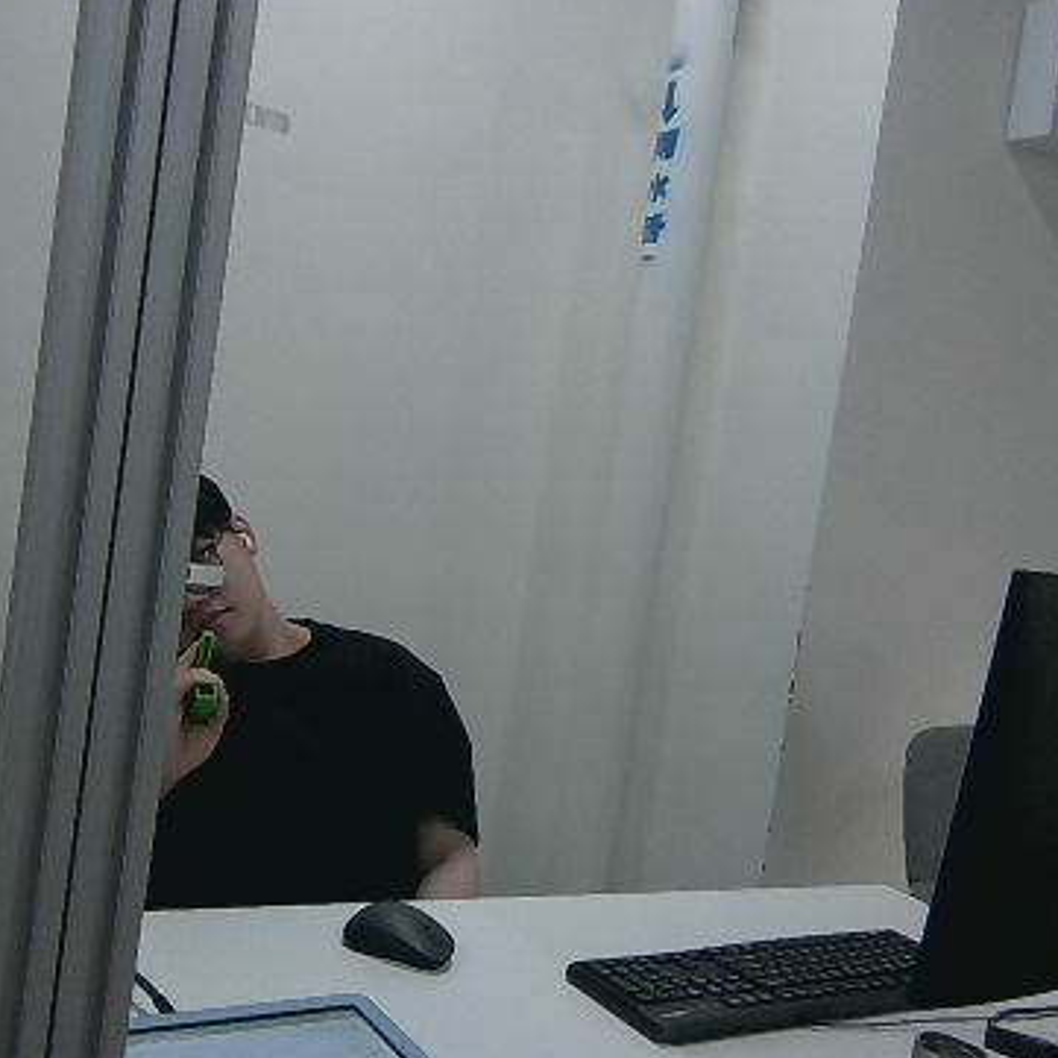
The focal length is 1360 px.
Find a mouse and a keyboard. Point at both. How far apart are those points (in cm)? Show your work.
Mouse: pixel (394, 930), depth ≈ 126.0 cm
Keyboard: pixel (701, 994), depth ≈ 123.0 cm
Gap across the image ≈ 28.3 cm
Depth gap = 126.0 - 123.0 = 3.0 cm
Distance = √(gap across the image² + depth gap²) = √(28.3² + 3.0²) = 28.5 cm
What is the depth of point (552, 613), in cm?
283.6
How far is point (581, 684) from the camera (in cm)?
272.8
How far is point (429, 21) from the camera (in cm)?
262.2
